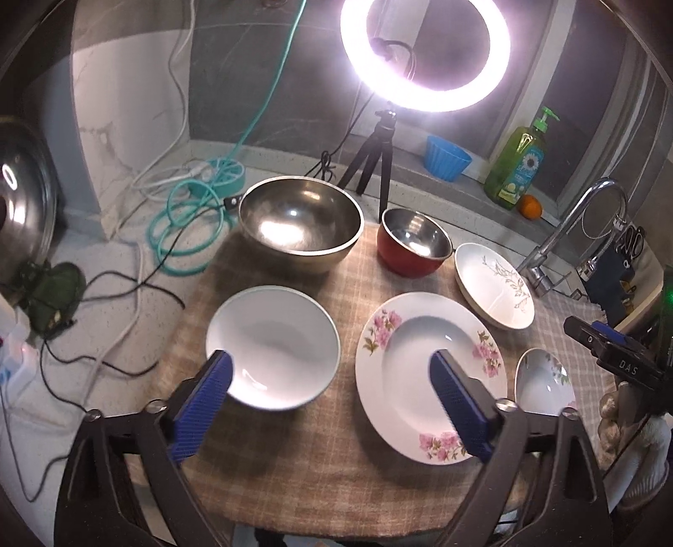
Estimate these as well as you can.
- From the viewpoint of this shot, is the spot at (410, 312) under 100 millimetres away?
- No.
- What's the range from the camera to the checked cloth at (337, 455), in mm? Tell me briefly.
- Somewhere near 199 millimetres.
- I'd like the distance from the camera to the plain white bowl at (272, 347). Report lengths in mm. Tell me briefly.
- Looks like 243 millimetres.
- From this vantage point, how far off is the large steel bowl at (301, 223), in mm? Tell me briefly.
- 329 millimetres from the camera.
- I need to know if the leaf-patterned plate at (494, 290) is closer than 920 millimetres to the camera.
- Yes.
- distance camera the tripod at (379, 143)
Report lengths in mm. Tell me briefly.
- 371 millimetres, roughly.
